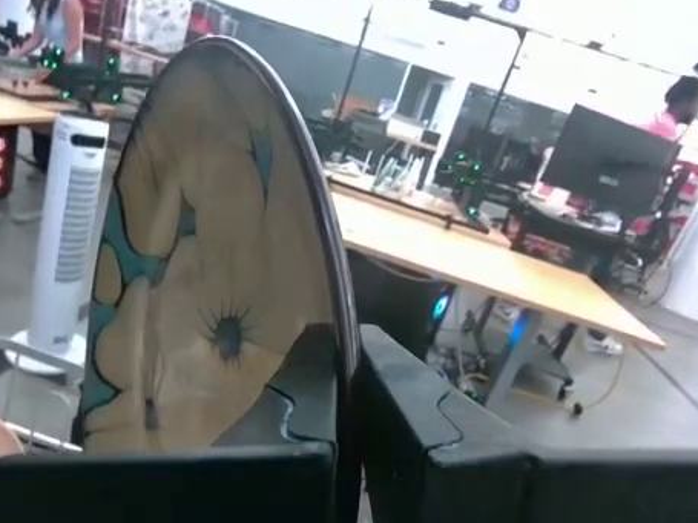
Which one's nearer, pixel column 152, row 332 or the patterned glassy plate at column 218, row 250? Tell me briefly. It's the patterned glassy plate at column 218, row 250.
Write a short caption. A robot gripper holds up a patterned round plate in a busy workshop.
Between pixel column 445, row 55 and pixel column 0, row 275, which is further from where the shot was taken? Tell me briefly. Pixel column 445, row 55 sits farther back.
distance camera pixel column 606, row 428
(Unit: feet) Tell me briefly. The camera is 9ft from pixel column 606, row 428.
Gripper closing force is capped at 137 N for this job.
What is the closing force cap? The closing force is capped at 137 N.
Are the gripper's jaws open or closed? Closed on the round object
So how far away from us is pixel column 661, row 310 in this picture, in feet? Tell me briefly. Somewhere near 18ft.
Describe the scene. A dark gripper holds a thin round object with a tan and teal pattern up in front of the camera. Behind it is a bright, cluttered workspace with wooden-topped tables, a monitor and a white tower-shaped appliance. Parts of a couple of people are visible near the edges of the background.
